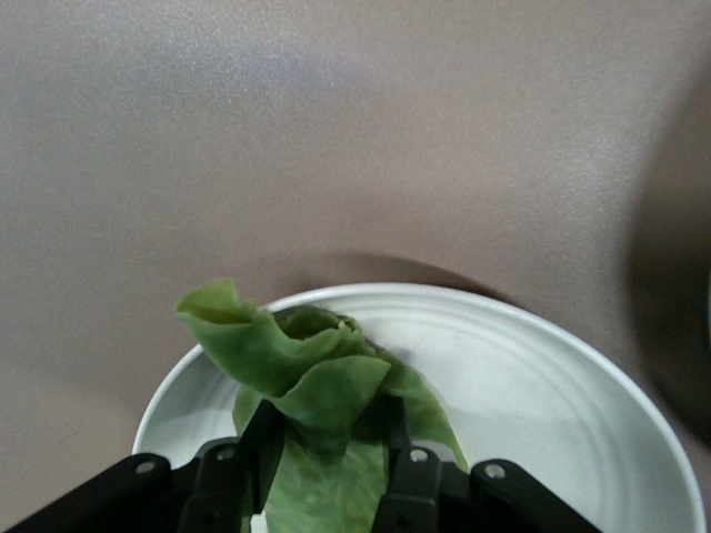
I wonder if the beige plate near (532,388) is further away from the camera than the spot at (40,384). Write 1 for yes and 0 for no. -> 0
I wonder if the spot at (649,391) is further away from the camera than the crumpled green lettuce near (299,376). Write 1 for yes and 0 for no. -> 1
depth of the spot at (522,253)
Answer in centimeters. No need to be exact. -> approx. 14 cm
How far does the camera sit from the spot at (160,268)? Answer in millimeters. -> approx. 161 mm
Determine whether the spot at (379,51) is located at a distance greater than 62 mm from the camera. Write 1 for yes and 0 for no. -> 1
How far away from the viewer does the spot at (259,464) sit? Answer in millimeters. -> approx. 124 mm
